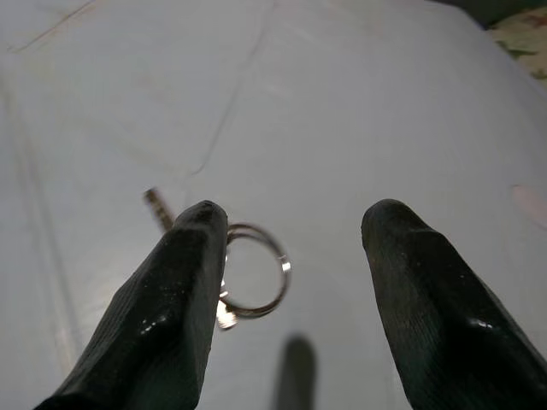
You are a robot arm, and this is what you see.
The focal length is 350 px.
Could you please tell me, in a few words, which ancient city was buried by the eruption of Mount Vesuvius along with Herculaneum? Pompeii
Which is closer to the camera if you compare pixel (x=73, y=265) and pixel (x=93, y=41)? pixel (x=73, y=265)
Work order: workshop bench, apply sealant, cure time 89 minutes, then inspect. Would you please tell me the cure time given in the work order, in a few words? 89 minutes
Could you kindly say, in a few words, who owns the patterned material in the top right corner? Can't tell from the photo
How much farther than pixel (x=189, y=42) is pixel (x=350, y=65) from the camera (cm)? 8.1
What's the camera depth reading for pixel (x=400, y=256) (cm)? 7.5
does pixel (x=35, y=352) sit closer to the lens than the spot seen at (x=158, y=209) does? yep
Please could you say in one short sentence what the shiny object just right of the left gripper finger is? It is a metal ring that looks like a key ring.
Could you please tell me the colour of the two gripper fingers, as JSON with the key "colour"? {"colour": "black"}
